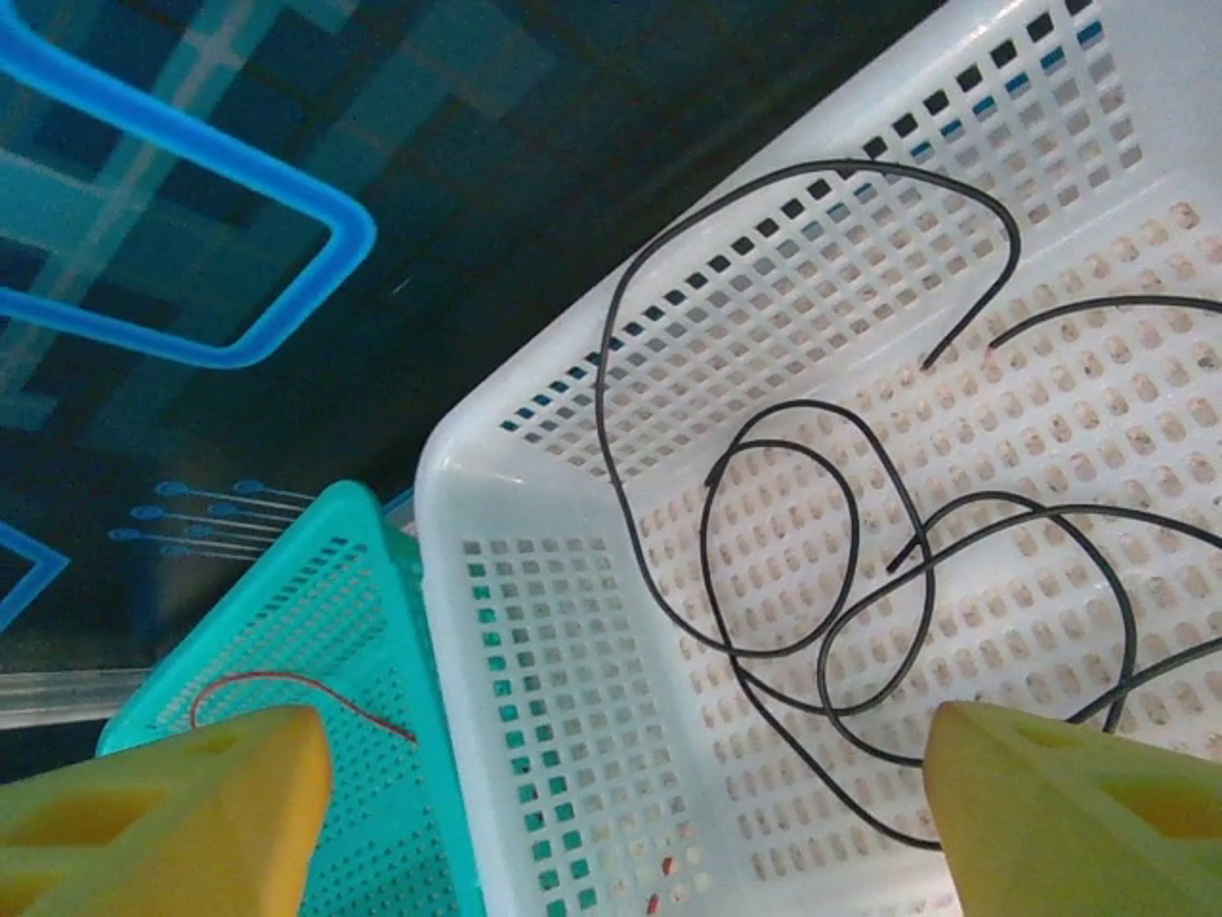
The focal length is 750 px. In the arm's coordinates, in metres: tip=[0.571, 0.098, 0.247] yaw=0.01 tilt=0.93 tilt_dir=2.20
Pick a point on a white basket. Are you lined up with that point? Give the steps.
White basket: pixel (499, 575)
Going straight down, the gripper lands at: (1011, 685)
Error right in the picture ≈ -0.183 m
Error up in the picture ≈ 0.046 m
Picture right, in the arm's axes = (cos(yaw), sin(yaw)) = (cos(0.01), sin(0.01)) = (1.000, 0.010)
Picture up, in the arm's axes = (-sin(yaw), cos(yaw)) = (-0.010, 1.000)
Move = error right × picture right + error up × picture up = -0.183 × (1.000, 0.010) + 0.046 × (-0.010, 1.000) = (-0.183, 0.044) m
New position = tip + move = (0.571, 0.098) + (-0.183, 0.044) = (0.388, 0.142) m
Length of the move = √((-0.183)² + 0.044²) = 0.188 m
Lined up (within 0.02 m)? 0.188 ≥ 0.02, so no
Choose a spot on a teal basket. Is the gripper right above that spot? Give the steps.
Teal basket: pixel (308, 595)
Going straight down, the gripper lands at: (1011, 685)
Error right in the picture ≈ -0.349 m
Error up in the picture ≈ 0.048 m
Picture right, in the arm's axes = (cos(yaw), sin(yaw)) = (cos(0.01), sin(0.01)) = (1.000, 0.010)
Picture up, in the arm's axes = (-sin(yaw), cos(yaw)) = (-0.010, 1.000)
Move = error right × picture right + error up × picture up = -0.349 × (1.000, 0.010) + 0.048 × (-0.010, 1.000) = (-0.349, 0.045) m
New position = tip + move = (0.571, 0.098) + (-0.349, 0.045) = (0.222, 0.143) m
Length of the move = √((-0.349)² + 0.045²) = 0.352 m
Lined up (within 0.02 m)? 0.352 ≥ 0.02, so no
